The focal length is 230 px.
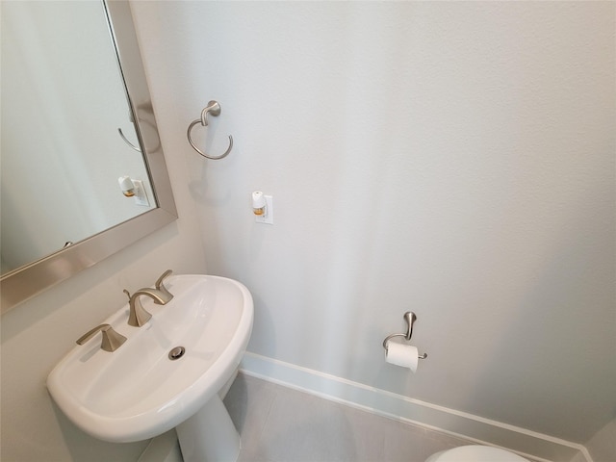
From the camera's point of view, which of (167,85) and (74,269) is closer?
(74,269)

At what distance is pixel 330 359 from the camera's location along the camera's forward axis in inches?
44.3

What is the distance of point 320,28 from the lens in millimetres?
597

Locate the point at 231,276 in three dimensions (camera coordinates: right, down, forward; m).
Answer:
(-0.37, 0.22, 1.08)

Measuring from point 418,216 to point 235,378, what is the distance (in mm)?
1346

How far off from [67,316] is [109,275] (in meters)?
0.13

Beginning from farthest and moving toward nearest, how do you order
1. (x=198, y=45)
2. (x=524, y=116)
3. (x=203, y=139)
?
(x=203, y=139) > (x=198, y=45) > (x=524, y=116)

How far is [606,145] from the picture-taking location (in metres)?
0.54

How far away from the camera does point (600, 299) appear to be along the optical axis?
685mm

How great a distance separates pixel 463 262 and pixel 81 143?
121 centimetres

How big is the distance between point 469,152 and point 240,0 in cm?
75

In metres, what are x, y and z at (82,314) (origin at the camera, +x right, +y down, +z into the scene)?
(-0.61, 0.23, 0.61)

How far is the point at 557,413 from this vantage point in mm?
896

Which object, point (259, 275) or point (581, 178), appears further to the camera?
point (259, 275)

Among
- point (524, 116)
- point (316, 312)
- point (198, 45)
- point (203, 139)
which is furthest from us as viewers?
point (316, 312)

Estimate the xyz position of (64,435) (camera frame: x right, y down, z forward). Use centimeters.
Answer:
(-66, 55, 61)

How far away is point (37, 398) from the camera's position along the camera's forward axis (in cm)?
54

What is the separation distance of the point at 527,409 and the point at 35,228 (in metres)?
1.76

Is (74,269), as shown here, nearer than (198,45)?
Yes

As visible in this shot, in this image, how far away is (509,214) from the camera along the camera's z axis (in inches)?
25.7

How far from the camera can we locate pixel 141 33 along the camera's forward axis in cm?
68

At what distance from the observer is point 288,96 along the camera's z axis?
685 mm

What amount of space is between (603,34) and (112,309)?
140 centimetres
